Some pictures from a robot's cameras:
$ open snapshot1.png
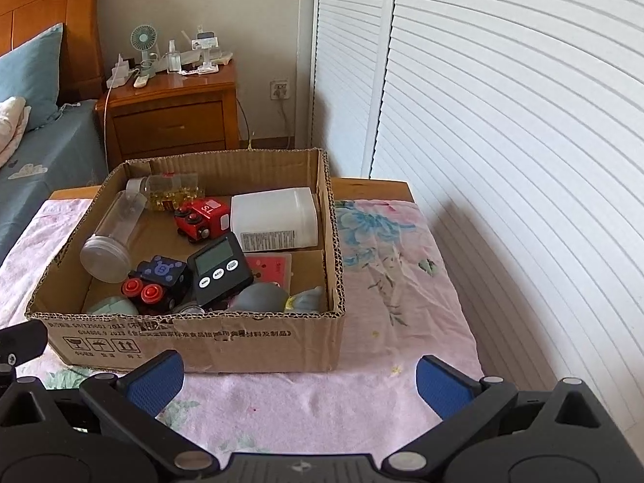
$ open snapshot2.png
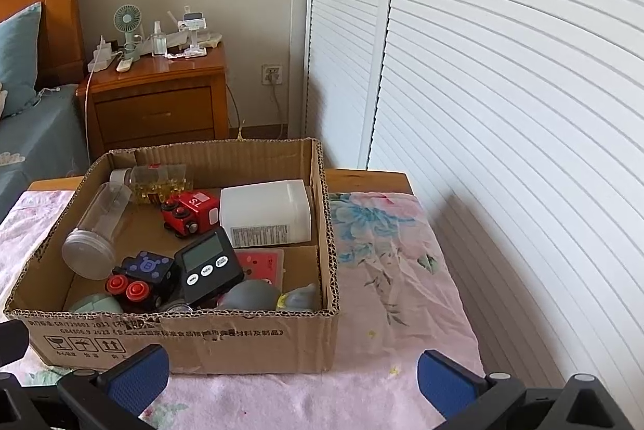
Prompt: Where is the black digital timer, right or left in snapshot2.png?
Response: Left.

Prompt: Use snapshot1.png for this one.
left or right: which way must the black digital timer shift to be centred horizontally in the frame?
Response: Right.

